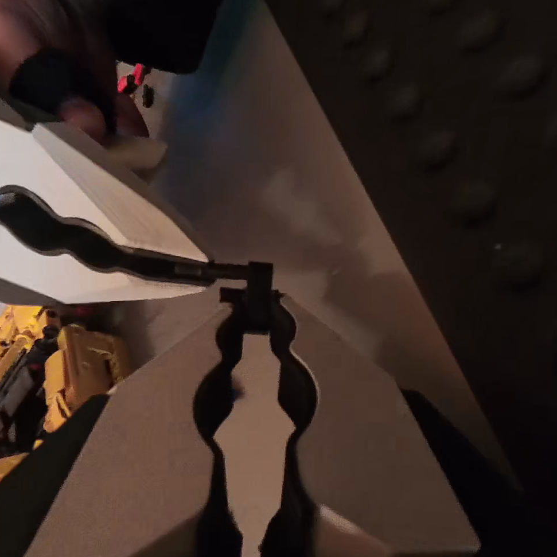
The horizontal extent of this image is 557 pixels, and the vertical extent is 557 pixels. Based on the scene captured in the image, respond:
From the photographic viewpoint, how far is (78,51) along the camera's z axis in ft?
0.706

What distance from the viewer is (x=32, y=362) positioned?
22.7 centimetres

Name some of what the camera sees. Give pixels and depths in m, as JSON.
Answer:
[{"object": "grey table", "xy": [248, 155], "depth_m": 0.230}, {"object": "thin black pin", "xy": [229, 271], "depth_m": 0.143}]

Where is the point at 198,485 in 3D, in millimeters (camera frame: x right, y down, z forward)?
(-13, 35, 70)

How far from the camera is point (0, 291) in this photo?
0.603 feet

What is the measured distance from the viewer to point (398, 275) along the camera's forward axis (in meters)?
0.152

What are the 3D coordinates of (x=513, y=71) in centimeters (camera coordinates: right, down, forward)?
(5.8, -4.9, 12.7)

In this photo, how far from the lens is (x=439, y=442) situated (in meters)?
0.081

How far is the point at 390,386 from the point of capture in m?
0.096

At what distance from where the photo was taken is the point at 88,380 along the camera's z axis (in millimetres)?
220

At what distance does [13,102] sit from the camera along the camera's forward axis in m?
0.144
